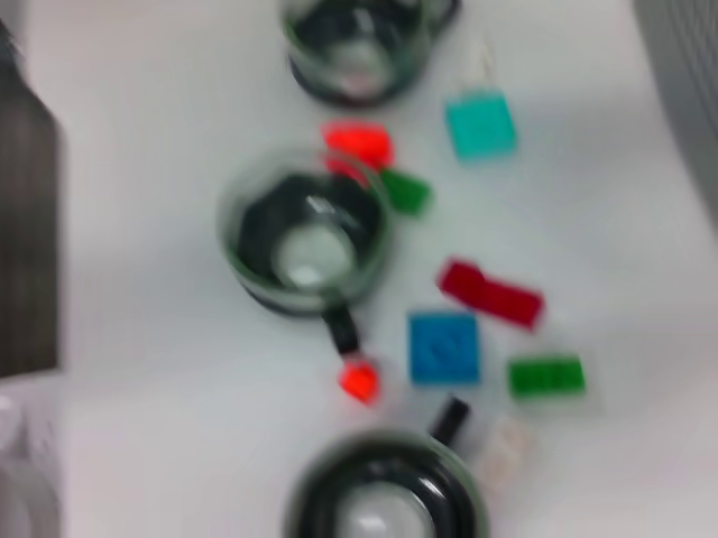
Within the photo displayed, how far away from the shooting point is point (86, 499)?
0.983ft

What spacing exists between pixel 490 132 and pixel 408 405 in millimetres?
151

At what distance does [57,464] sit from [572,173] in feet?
0.94

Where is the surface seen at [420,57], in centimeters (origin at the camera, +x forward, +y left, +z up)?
(37.5, -3.0, 11.7)

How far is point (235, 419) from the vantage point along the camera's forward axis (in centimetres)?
31.1

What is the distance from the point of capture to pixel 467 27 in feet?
1.29

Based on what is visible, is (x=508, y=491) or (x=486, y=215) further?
(x=486, y=215)

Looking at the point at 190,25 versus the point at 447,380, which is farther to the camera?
the point at 190,25

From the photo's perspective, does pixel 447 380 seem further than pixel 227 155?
No

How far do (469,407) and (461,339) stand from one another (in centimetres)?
3.2

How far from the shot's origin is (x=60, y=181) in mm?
362

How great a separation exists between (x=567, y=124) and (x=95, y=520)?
300 millimetres

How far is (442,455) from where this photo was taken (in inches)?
11.06

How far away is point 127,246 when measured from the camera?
34.5 cm

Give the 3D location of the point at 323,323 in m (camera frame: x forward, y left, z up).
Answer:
(0.327, 0.020, -0.026)

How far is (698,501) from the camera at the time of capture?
29.3 centimetres

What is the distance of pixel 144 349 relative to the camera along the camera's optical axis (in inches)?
12.77

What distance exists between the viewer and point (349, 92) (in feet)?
1.18

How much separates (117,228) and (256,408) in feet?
0.40

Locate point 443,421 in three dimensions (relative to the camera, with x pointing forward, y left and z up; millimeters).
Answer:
(299, -34, -67)

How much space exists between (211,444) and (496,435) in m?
0.13
